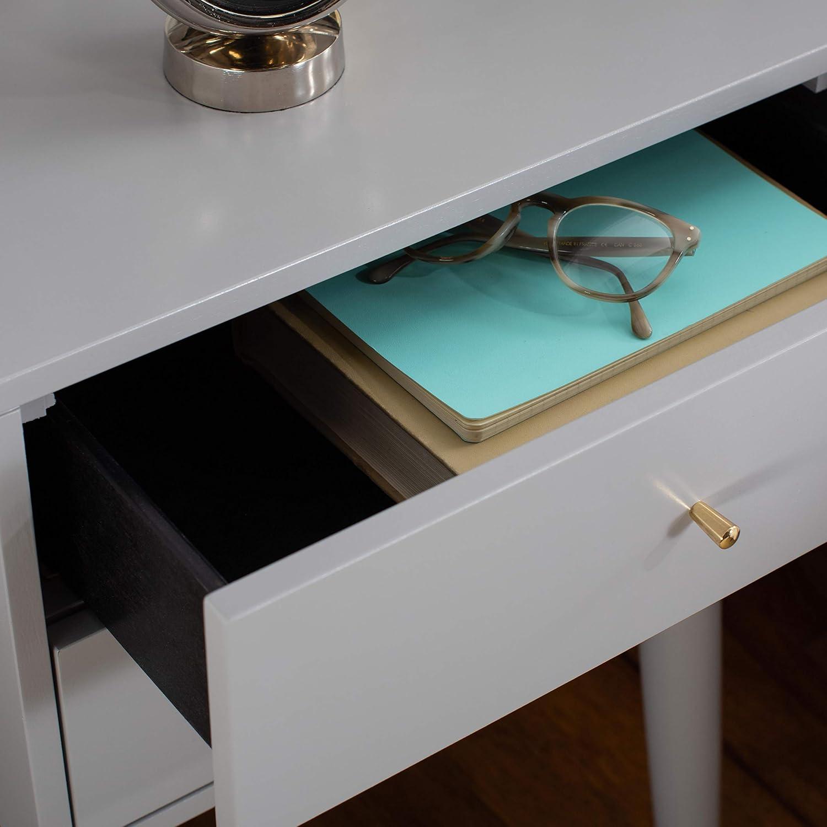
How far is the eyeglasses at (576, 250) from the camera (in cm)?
108.2
